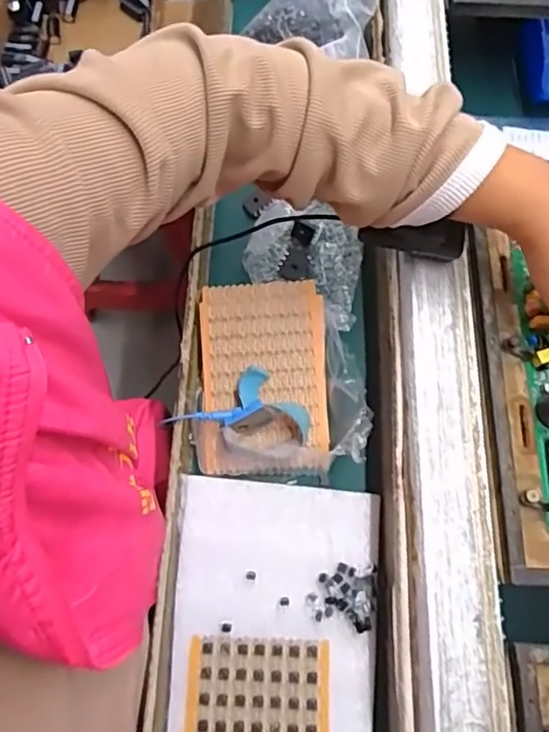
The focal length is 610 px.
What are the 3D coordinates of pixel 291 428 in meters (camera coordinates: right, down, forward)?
(0.012, 0.043, 0.449)

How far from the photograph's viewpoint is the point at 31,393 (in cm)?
22.6

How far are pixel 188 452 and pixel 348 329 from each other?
15.2 centimetres

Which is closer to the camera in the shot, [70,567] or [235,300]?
[70,567]

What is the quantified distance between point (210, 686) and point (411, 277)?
292mm

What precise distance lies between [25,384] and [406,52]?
422 mm

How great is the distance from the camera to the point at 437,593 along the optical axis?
14.24 inches

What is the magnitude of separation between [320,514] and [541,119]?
472mm

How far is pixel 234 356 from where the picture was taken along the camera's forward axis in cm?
45.5

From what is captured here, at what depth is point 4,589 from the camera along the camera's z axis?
0.234m

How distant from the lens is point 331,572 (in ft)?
1.361

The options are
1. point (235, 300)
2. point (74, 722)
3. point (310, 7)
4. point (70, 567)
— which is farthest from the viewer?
point (310, 7)

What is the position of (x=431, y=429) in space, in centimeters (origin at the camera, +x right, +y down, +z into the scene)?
(9.9, 3.8, 38.7)

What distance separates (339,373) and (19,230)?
253 mm

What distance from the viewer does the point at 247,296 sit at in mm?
463

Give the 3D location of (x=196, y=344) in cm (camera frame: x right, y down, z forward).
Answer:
(-6.0, -1.8, 47.0)

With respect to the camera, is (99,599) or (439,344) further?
(439,344)

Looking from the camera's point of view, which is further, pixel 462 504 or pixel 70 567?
pixel 462 504

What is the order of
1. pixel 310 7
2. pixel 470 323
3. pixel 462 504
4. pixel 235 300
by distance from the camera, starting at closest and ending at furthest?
pixel 462 504 → pixel 470 323 → pixel 235 300 → pixel 310 7

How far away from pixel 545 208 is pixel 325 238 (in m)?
0.196

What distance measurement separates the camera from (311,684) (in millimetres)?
398

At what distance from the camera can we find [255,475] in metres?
0.443

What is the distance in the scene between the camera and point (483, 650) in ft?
1.167
